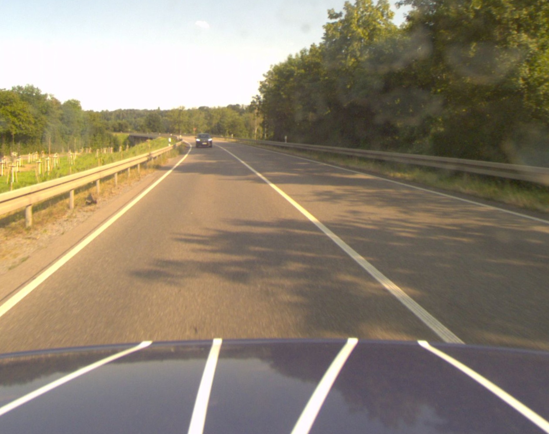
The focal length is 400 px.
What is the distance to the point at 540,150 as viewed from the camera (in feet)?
40.8

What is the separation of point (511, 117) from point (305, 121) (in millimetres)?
27814

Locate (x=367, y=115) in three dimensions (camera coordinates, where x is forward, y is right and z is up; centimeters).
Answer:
(2502, 561, 627)

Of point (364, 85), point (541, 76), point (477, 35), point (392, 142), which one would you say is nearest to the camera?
point (477, 35)

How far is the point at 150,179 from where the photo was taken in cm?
1476

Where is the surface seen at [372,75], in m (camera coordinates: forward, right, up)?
(19.87, 4.78, 7.04)

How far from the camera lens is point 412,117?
65.3 ft

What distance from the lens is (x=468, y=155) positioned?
15.1m

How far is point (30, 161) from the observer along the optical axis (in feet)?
236

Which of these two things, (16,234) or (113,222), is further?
(113,222)

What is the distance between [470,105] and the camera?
15.6 m

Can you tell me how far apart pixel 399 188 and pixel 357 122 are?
50.7 feet

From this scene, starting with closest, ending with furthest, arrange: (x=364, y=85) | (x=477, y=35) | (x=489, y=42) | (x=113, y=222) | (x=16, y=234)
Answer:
(x=16, y=234)
(x=113, y=222)
(x=477, y=35)
(x=489, y=42)
(x=364, y=85)

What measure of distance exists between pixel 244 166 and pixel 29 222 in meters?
13.2

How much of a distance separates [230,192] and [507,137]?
887 cm

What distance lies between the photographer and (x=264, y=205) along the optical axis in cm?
944

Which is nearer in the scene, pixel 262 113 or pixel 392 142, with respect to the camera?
pixel 392 142

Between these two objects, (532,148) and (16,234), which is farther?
(532,148)

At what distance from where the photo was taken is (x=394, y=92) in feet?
72.0

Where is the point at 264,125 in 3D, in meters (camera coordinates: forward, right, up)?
(62.23, -1.80, 14.37)

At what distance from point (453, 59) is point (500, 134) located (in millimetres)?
2839

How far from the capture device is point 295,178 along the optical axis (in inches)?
582

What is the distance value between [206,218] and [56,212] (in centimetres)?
346
